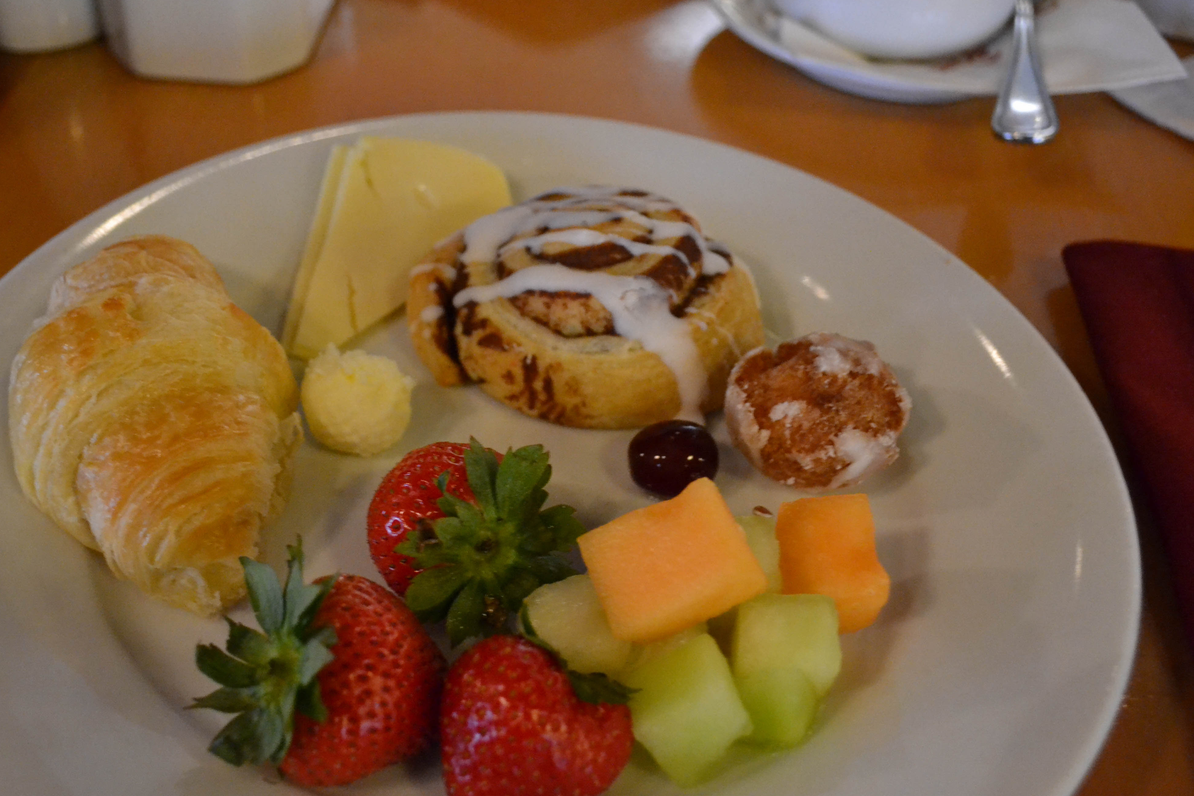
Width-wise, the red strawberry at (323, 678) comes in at 0.039 m.
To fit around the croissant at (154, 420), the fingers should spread 0.067 m.
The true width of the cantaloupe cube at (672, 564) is 0.032 m.
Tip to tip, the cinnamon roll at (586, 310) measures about 0.093 m.
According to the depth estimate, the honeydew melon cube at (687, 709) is 0.252 m from the camera.
